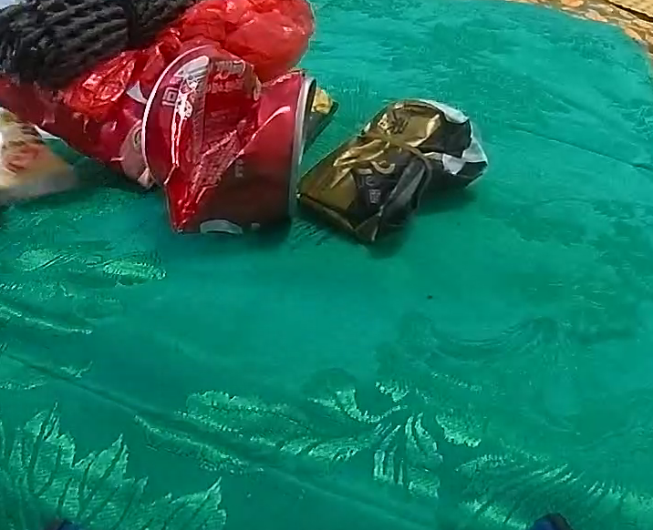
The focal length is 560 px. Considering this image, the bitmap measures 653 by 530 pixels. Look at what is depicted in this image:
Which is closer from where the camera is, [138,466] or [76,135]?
[138,466]

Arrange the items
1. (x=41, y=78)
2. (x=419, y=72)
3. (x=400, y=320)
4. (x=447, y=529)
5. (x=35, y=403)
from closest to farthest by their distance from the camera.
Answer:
(x=447, y=529) → (x=35, y=403) → (x=400, y=320) → (x=41, y=78) → (x=419, y=72)

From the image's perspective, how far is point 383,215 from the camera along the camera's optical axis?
191 millimetres

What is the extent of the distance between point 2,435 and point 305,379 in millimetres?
80

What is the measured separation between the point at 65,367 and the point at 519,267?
148 mm

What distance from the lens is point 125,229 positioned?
0.200 m

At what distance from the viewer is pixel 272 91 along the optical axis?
0.183 meters

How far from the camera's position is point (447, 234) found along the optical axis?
0.202m

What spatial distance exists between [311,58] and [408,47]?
0.085 metres

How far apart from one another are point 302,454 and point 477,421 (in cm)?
4.4

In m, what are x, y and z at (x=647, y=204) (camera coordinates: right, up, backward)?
(0.153, 0.036, -0.238)

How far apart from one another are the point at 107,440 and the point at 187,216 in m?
0.078

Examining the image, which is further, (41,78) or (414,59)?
(414,59)

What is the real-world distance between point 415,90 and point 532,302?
20.7 centimetres

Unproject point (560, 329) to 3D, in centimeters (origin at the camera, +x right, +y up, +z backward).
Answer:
(7.2, -1.7, -16.1)

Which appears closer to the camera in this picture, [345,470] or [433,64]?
[345,470]

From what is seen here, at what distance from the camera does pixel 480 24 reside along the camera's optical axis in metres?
0.483

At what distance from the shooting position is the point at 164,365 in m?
0.143

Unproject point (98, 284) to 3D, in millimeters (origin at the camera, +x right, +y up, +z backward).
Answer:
(-73, -4, -172)

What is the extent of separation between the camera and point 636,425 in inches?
5.07

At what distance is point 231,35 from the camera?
0.757 ft

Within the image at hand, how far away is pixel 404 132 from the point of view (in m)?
0.217

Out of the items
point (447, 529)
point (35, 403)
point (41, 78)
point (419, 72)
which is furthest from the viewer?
point (419, 72)
